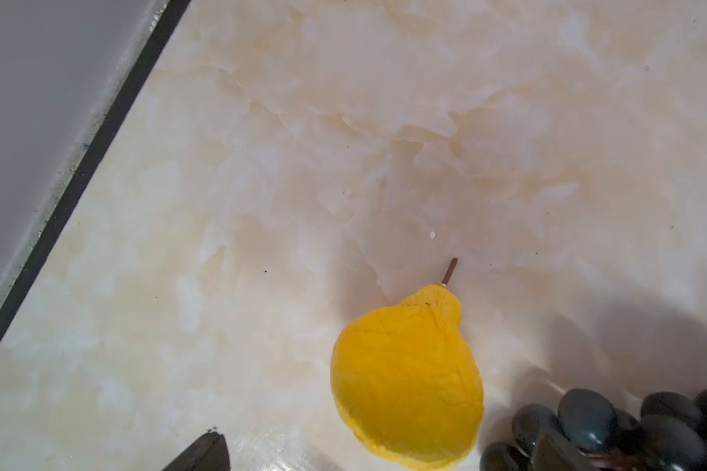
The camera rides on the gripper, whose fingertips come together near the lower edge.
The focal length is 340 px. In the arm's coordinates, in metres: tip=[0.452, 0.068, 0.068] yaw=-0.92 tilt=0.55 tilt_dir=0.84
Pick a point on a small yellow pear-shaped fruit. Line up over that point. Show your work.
Small yellow pear-shaped fruit: pixel (404, 381)
Where the gripper would land: (375, 451)
Error right in the image ≈ 0.009 m
Error up in the image ≈ 0.018 m
Image right, in the arm's axes = (cos(yaw), sin(yaw)) = (cos(-0.92), sin(-0.92)) = (0.606, -0.796)
Image up, in the arm's axes = (-sin(yaw), cos(yaw)) = (0.796, 0.606)
Move = error right * image right + error up * image up = 0.009 * (0.606, -0.796) + 0.018 * (0.796, 0.606) = (0.020, 0.004) m
New position = tip + move = (0.452, 0.068) + (0.020, 0.004) = (0.472, 0.072) m
Length of the move = sqrt(0.020^2 + 0.004^2) = 0.02040 m
Already lined up (within 0.02 m)? 0.02040 >= 0.02, so no
